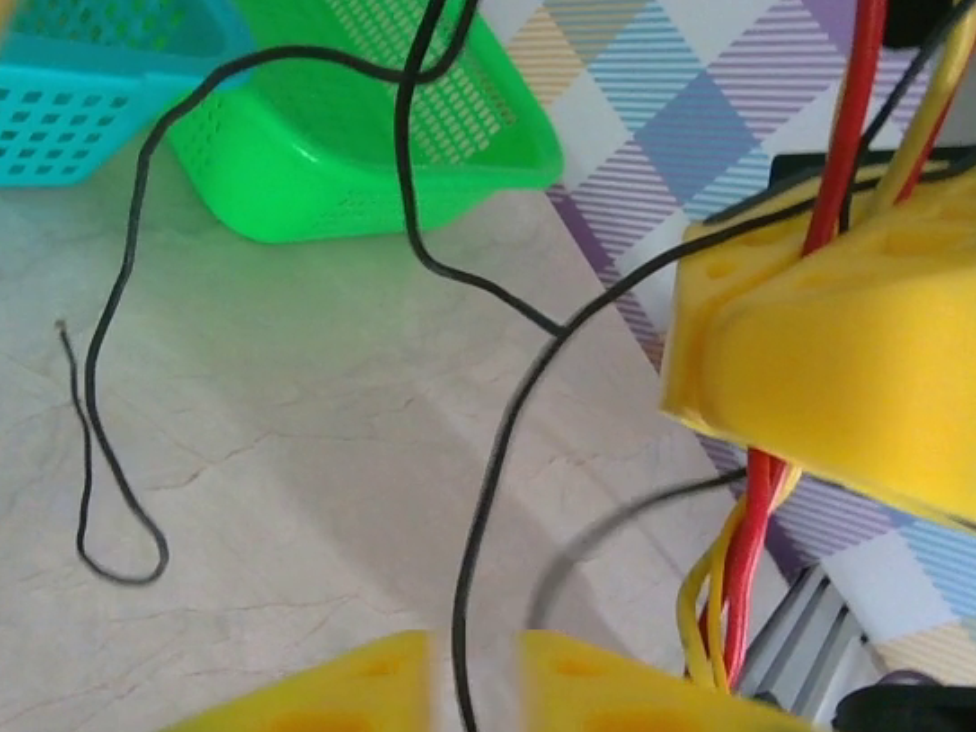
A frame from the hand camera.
Would tapping the green basket at <286, 155> from the left move it closer to the middle of the image?
=> yes
Say someone nudges the teal basket at <94, 62> straight toward the middle of the picture. Would it slide right or left?
=> right
